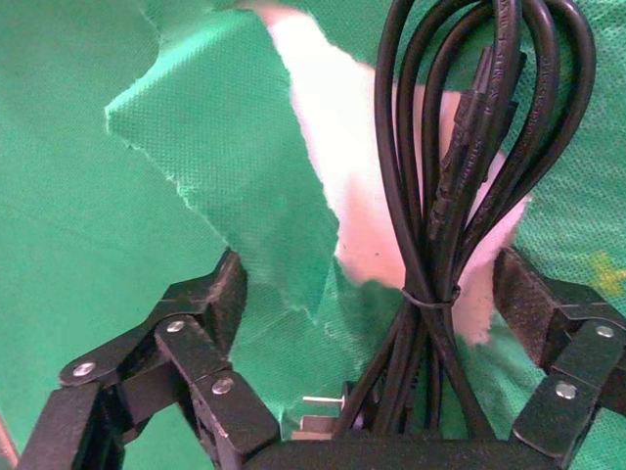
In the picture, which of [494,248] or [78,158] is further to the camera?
[78,158]

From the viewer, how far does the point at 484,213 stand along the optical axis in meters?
0.130

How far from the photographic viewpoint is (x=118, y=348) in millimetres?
108

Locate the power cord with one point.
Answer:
(447,166)

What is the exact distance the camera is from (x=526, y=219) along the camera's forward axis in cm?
14.5

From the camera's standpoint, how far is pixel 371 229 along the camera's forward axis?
168 millimetres

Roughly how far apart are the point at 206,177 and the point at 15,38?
0.175 m

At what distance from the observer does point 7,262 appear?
322 millimetres

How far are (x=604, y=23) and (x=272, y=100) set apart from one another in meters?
0.112

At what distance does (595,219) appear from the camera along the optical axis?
0.451 feet

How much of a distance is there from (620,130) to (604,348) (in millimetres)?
75

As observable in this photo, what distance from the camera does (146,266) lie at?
256 millimetres

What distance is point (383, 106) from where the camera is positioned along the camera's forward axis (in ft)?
0.440

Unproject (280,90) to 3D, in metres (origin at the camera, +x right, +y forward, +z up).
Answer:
(-0.012, 0.165, 0.055)

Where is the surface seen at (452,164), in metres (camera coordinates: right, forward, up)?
(0.040, 0.119, 0.020)

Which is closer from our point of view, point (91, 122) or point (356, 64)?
point (356, 64)

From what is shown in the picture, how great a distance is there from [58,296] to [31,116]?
0.402 feet

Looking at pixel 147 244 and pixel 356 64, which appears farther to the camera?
pixel 147 244
